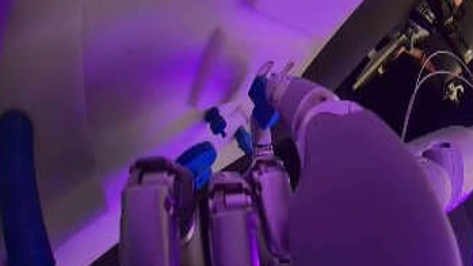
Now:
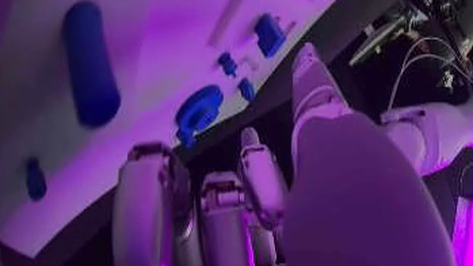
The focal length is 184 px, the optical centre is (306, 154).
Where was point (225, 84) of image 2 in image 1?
[216, 141]
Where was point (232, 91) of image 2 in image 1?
[226, 144]
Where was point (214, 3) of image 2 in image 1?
[184, 58]
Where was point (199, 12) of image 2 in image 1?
[167, 73]
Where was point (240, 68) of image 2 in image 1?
[232, 120]
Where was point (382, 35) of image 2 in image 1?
[384, 56]
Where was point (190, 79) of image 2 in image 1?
[173, 142]
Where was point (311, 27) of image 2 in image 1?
[310, 64]
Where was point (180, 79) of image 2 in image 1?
[161, 145]
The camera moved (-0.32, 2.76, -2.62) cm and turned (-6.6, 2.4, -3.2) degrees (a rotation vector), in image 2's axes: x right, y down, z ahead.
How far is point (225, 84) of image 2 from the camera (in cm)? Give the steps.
Same point in image 1: (216, 141)
Lens distortion: too large to triangulate
Depth by eye ~ 20.9 cm
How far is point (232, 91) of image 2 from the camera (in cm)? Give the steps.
Same point in image 1: (226, 144)
Lens distortion: too large to triangulate
Depth by eye ~ 24.4 cm
